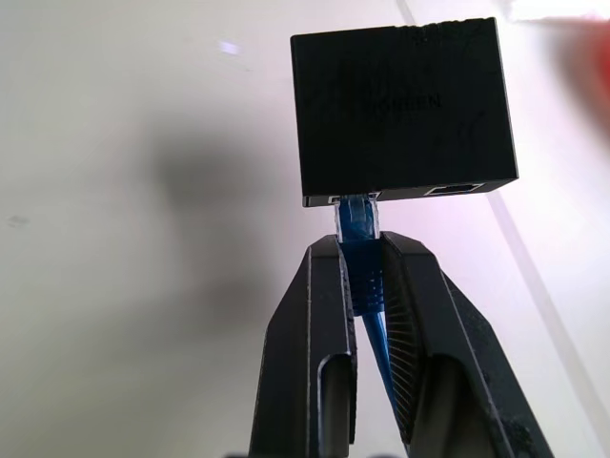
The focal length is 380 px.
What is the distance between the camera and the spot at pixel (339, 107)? 91 millimetres from the camera.
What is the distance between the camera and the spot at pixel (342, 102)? 91 millimetres from the camera.
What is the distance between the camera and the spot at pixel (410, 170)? 88 millimetres from the camera.
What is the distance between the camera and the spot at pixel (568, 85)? 229 millimetres from the camera.
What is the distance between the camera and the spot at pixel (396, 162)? 88 millimetres from the camera.
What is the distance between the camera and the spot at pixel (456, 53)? 88 millimetres from the camera.
